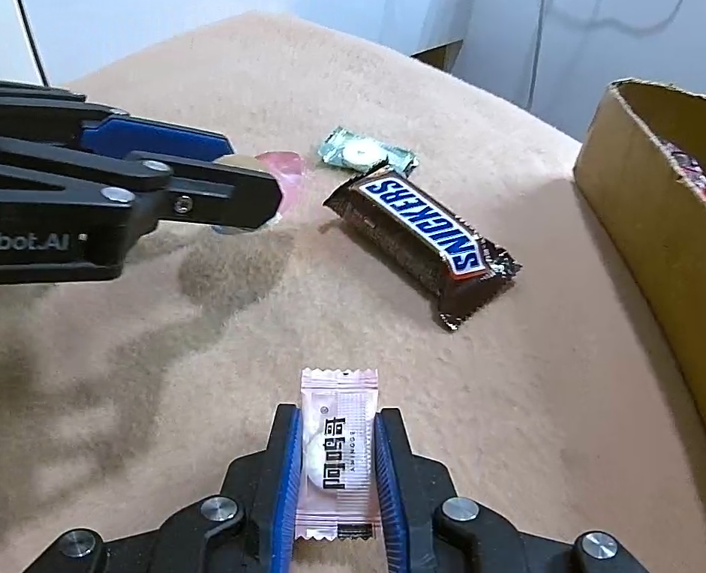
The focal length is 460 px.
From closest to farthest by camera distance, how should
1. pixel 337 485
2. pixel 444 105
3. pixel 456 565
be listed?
pixel 456 565 < pixel 337 485 < pixel 444 105

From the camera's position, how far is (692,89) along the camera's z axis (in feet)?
1.463

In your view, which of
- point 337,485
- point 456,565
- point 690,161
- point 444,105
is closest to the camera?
point 456,565

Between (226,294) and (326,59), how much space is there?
0.703 feet

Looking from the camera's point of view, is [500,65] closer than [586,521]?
No

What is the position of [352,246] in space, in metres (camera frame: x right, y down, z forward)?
(0.000, -0.017, 0.190)

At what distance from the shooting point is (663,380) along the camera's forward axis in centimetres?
15.5

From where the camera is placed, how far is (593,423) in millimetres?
144

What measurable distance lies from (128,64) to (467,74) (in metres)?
0.588

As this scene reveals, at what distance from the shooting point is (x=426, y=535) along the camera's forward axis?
7.3 centimetres

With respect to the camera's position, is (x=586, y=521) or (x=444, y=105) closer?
(x=586, y=521)

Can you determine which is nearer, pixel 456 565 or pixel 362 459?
pixel 456 565

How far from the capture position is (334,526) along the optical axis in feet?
0.348

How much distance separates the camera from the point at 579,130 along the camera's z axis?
0.622 meters

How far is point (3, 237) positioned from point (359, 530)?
105 mm

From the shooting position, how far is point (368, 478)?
11.3 centimetres

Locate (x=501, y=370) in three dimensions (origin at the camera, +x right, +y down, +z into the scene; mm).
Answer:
(53, 29, 157)

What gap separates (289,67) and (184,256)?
0.597 ft

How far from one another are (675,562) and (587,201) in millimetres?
177

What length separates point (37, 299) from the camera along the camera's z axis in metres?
0.163

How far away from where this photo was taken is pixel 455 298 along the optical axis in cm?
16.8

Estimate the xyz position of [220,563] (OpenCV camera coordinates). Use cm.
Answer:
(-2.2, 4.6, 6.5)

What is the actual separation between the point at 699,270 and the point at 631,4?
1.770ft
